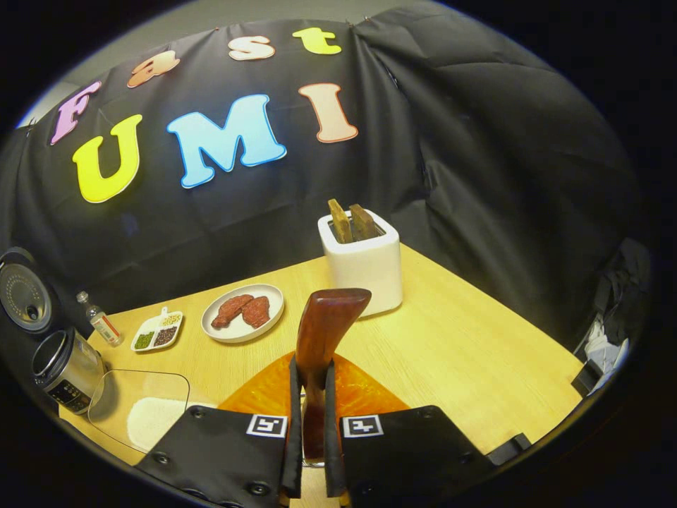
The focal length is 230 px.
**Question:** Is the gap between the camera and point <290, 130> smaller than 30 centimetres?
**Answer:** No.

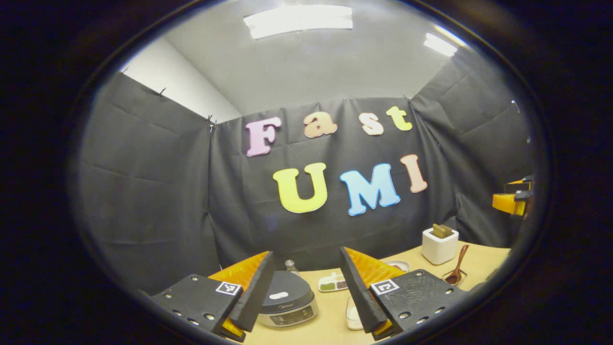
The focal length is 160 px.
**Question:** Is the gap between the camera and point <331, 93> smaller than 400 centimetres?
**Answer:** Yes.

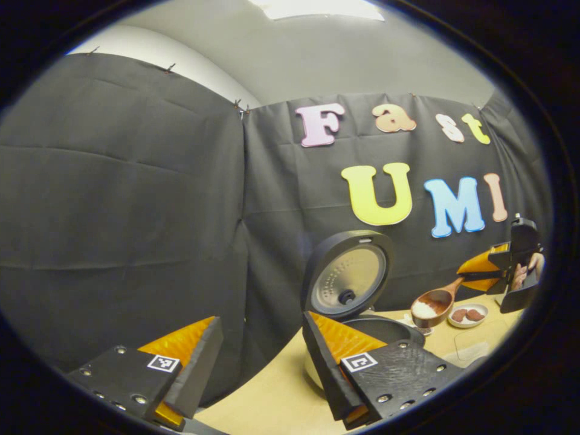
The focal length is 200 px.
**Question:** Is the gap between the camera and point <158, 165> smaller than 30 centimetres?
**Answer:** No.

